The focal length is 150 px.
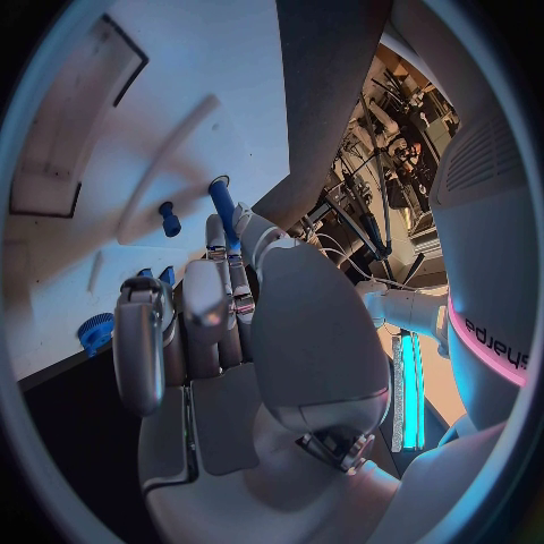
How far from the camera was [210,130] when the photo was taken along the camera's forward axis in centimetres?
8.1

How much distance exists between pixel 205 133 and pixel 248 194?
0.115 m

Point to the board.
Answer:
(171,92)

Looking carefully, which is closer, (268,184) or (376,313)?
(268,184)

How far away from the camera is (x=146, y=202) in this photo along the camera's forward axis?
86 mm

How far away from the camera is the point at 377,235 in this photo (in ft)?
1.901

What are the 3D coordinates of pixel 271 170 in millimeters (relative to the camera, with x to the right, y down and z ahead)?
(4, -107, 186)

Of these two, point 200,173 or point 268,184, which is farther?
point 268,184

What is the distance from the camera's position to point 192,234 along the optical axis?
0.554ft

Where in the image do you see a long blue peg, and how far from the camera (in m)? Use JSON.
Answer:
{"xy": [223, 211], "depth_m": 0.126}

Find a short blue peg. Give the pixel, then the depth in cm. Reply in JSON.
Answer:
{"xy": [169, 219], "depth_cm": 9.9}

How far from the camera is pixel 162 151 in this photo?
70 millimetres

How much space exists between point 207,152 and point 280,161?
11.6 cm

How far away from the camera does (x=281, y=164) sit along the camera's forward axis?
19.2cm

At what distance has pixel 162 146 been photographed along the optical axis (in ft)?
0.222

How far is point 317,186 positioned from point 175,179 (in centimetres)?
40.2

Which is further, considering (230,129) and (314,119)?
(314,119)

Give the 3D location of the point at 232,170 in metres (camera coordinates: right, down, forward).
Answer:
(-0.034, -0.078, 0.133)

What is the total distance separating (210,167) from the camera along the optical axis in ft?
0.355
